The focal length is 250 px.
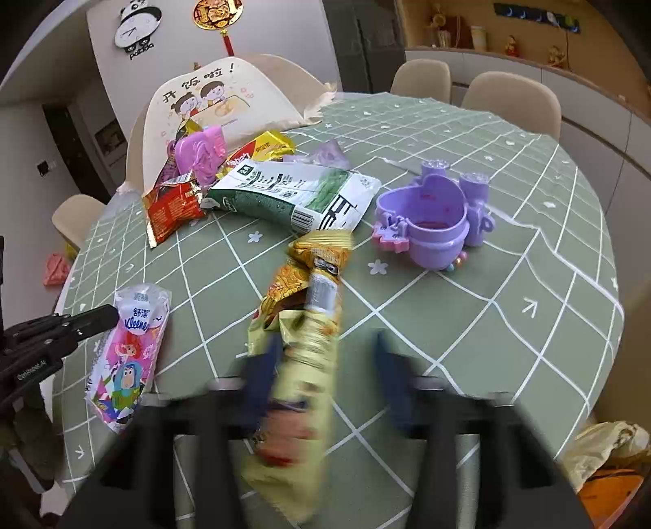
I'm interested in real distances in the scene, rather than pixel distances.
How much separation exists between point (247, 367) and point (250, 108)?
50.6 centimetres

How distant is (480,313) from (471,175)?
8.6 cm

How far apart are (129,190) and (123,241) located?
1.274 ft

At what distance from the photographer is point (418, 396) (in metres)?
0.071

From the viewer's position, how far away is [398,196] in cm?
16.5

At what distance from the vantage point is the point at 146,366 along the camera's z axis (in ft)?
0.424

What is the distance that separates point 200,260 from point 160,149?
37.8cm

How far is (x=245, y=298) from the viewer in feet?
0.547

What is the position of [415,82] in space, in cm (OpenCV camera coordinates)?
(42.2, -90.0, 88.0)

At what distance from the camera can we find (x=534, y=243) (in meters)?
0.145

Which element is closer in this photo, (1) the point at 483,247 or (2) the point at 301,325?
(2) the point at 301,325

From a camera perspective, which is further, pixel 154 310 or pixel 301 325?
pixel 154 310

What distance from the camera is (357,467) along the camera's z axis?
8.6 cm

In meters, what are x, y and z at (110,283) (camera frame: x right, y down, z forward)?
(-0.265, 0.012, 0.226)

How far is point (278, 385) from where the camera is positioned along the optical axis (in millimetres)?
91

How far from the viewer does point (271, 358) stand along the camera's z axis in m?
0.094

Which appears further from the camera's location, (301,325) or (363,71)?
(363,71)

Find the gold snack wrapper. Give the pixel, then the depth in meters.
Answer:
(309,308), 0.115 meters
